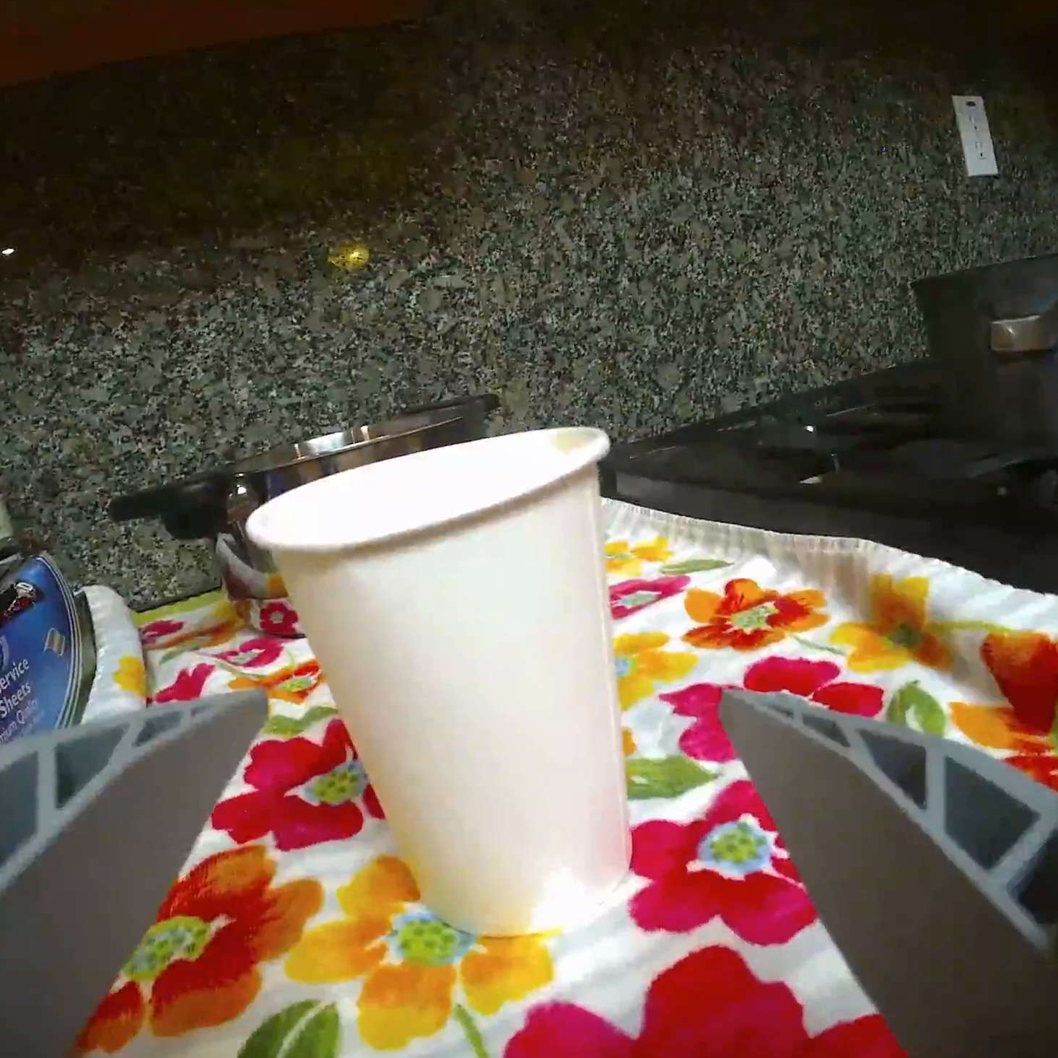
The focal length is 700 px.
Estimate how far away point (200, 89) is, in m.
0.551
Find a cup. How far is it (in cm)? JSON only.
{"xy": [443, 571], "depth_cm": 12.7}
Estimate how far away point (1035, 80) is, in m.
0.885
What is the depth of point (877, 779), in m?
0.075
